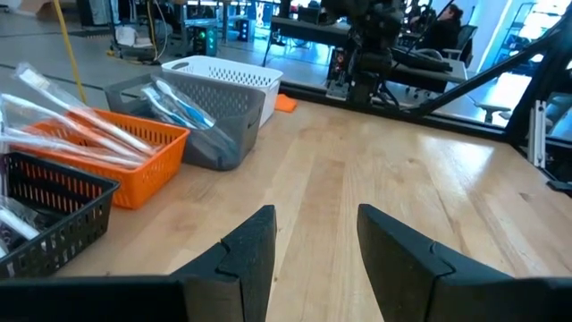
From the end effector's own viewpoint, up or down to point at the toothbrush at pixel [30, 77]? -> up
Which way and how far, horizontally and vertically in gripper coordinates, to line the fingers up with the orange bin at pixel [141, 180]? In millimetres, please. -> 158 mm left / 59 mm down
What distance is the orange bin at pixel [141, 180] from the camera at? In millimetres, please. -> about 290 mm
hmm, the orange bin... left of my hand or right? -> left
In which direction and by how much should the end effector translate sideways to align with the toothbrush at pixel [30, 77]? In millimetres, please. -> 323 mm left
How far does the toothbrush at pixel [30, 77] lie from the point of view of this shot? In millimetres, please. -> about 347 mm
